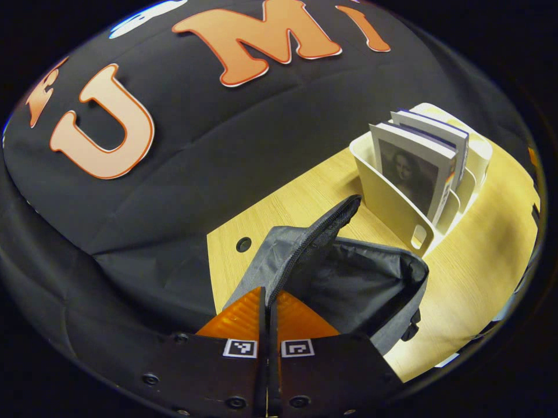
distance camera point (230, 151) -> 480 mm
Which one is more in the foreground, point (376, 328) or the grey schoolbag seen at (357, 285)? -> Point (376, 328)
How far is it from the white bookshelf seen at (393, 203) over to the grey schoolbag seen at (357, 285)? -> 203 mm
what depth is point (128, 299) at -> 494 mm
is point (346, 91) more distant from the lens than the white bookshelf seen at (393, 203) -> Yes
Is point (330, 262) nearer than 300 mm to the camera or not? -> No
